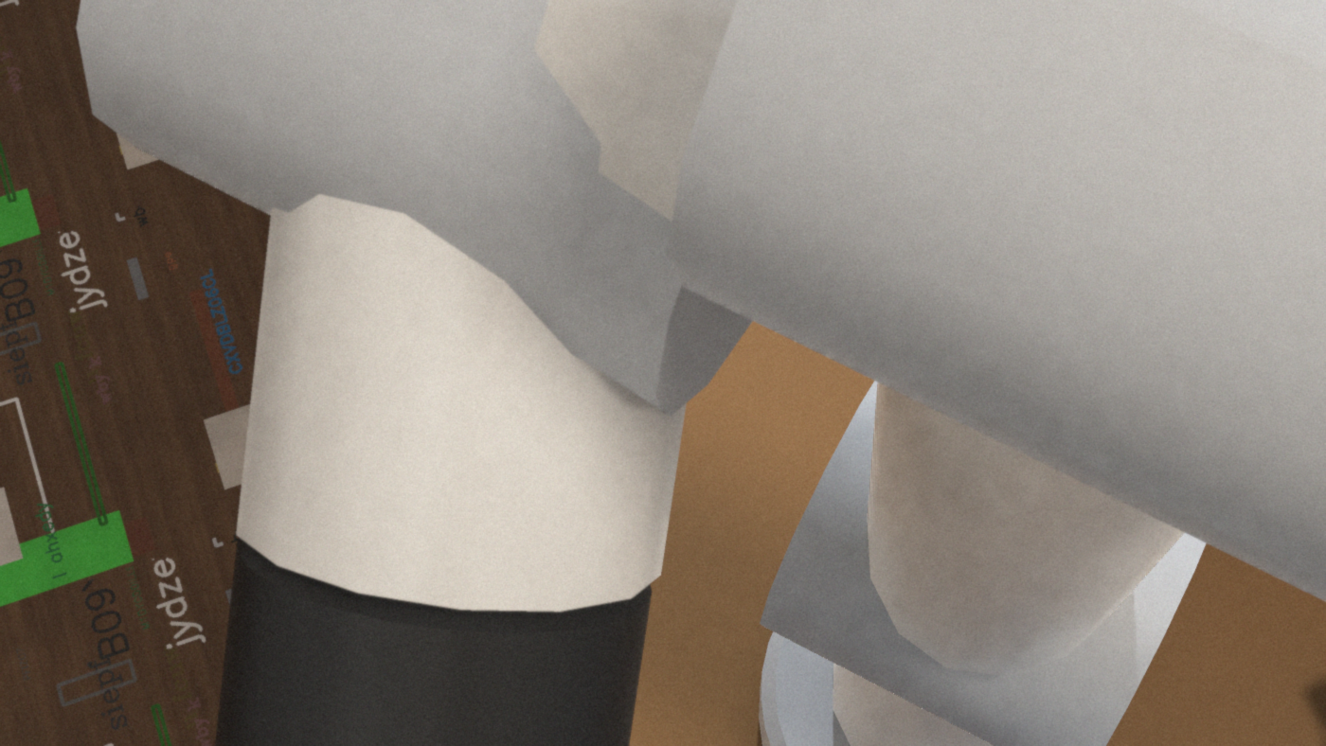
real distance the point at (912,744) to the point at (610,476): 328 mm.
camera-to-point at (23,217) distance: 1527 mm.
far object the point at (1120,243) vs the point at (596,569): The point at (596,569).
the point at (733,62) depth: 210 mm.
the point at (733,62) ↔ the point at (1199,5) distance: 43 mm.
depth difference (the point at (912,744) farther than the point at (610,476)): 309 mm.
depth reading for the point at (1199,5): 199 mm.
